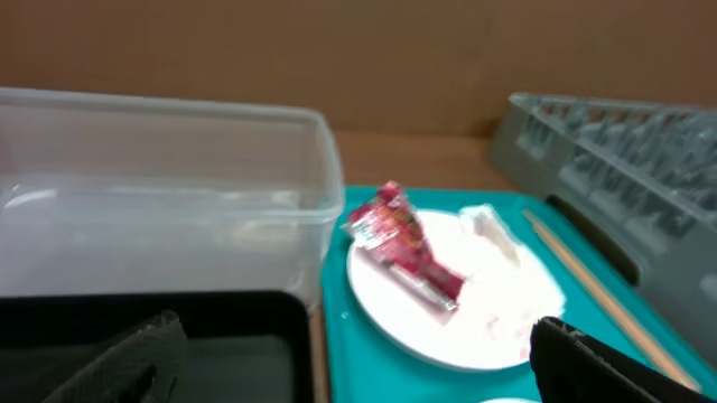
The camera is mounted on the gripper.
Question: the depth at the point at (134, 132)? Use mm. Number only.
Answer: 355

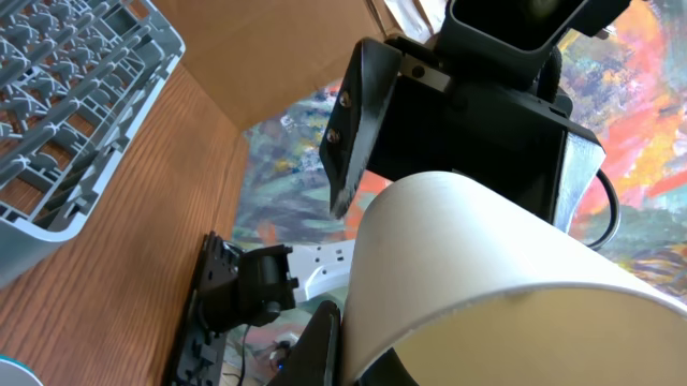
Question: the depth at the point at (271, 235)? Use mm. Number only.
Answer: 1183

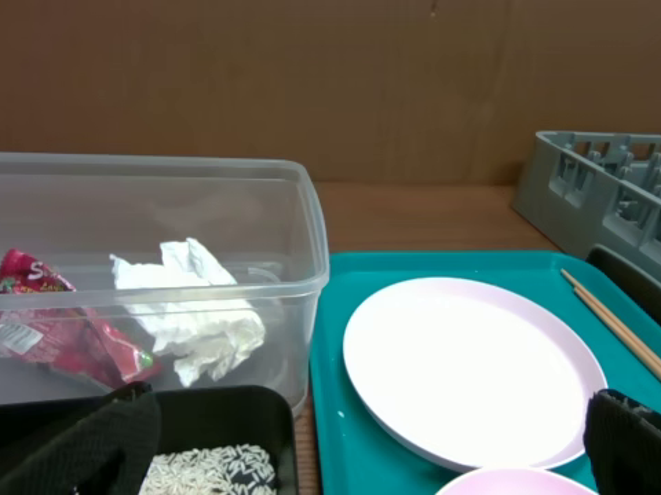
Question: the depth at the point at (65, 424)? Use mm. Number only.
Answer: 76

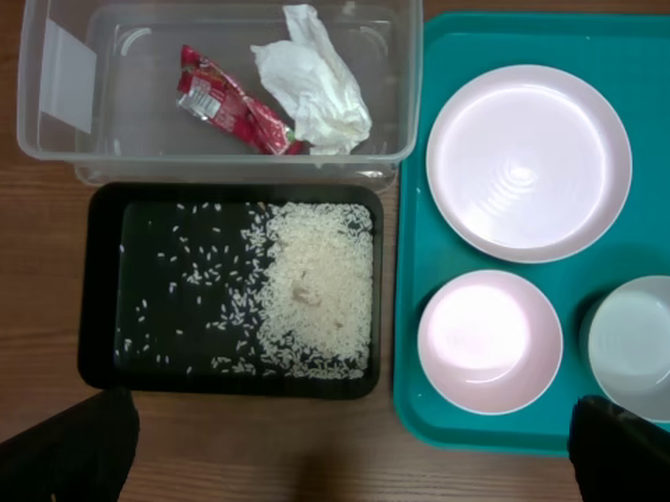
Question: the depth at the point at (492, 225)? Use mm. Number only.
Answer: 420

